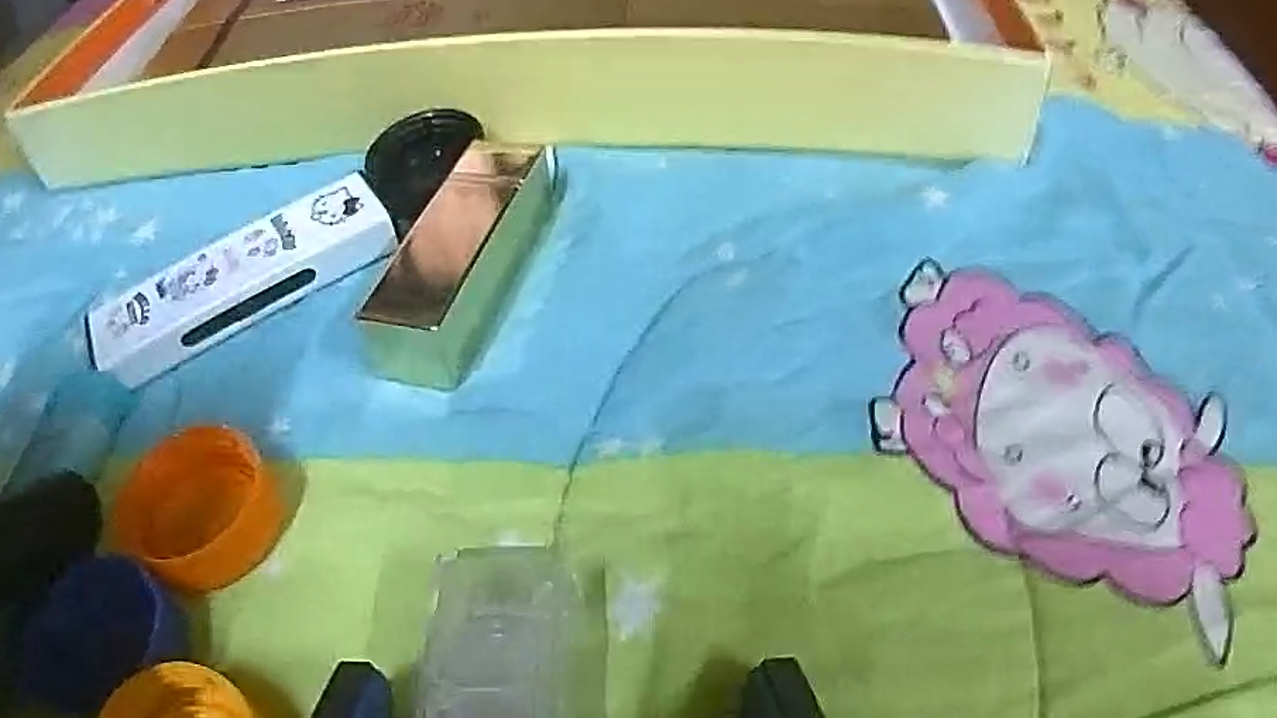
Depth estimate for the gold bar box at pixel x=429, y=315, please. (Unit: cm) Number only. 15.7
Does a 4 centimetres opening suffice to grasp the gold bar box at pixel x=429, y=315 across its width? Yep
